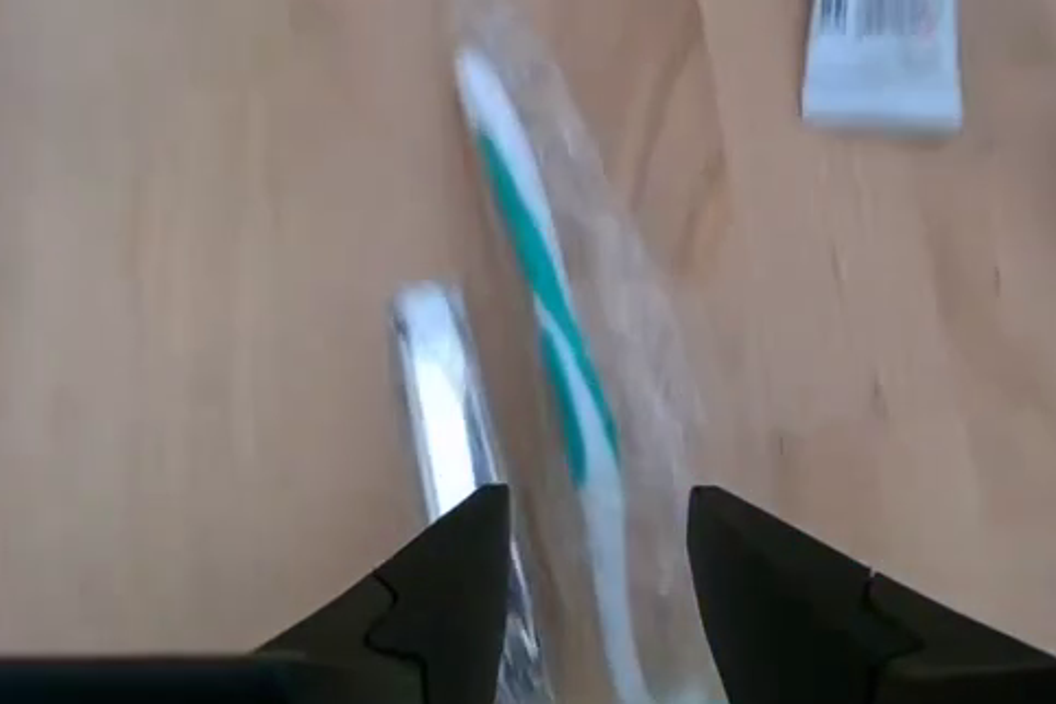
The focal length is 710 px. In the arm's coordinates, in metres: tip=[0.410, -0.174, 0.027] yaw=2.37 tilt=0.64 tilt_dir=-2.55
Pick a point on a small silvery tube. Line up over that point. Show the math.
Small silvery tube: at (451, 440)
Where the gripper would land: (570, 539)
Offset right in the image ≈ -0.023 m
Offset up in the image ≈ 0.018 m
Image right, in the arm's axes = (cos(yaw), sin(yaw)) = (cos(2.37), sin(2.37)) = (-0.717, 0.697)
Image up, in the arm's axes = (-sin(yaw), cos(yaw)) = (-0.697, -0.717)
Move = offset right × image right + offset up × image up = -0.023 × (-0.717, 0.697) + 0.018 × (-0.697, -0.717) = (0.004, -0.029) m
Target = tip + move = (0.410, -0.174) + (0.004, -0.029) = (0.414, -0.203) m
Distance to move = √(0.004² + (-0.029)²) = 0.029 m
Lined up before moving (within 0.02 m)? 0.029 ≥ 0.02, so no
